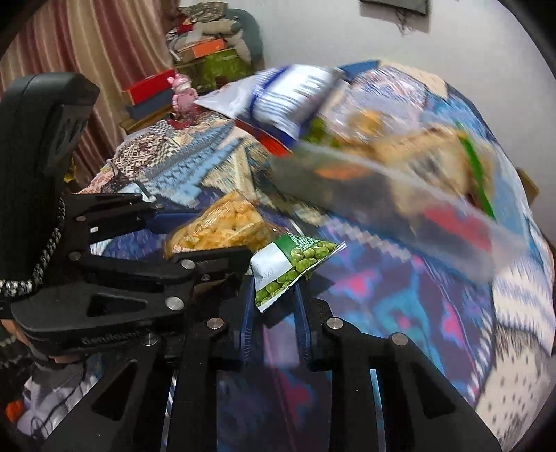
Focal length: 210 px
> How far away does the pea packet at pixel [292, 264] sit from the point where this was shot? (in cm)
10.9
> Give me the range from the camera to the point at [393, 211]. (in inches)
5.9
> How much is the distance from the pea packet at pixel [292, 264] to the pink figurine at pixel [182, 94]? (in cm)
102.6
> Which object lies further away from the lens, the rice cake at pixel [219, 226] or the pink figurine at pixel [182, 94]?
pink figurine
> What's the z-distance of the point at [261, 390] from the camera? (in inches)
4.3
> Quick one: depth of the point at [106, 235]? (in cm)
11.0
